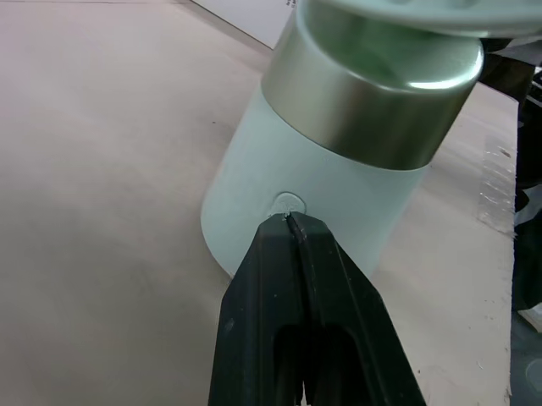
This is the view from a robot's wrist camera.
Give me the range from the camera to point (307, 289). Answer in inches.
2.5
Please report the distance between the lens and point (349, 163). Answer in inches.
3.8
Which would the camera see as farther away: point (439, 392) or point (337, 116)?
point (439, 392)
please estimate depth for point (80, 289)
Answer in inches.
4.0
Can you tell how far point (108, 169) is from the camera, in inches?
5.7
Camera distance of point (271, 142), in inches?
4.1
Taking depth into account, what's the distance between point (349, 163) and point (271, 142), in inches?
1.0
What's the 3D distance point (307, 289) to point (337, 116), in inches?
2.0
